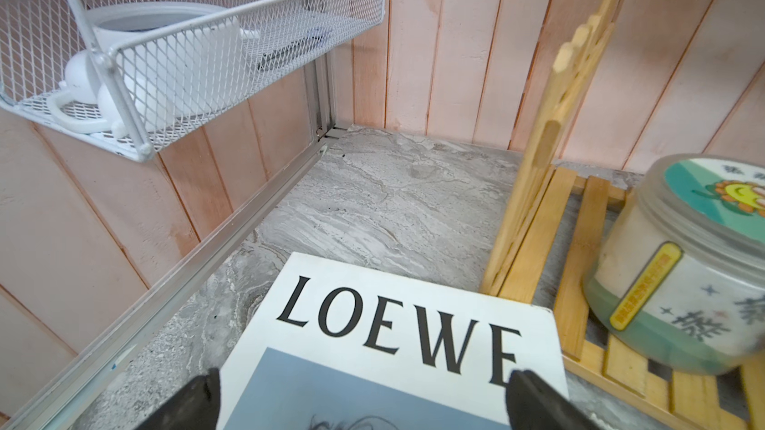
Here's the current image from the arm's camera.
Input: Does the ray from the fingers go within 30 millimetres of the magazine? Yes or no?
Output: no
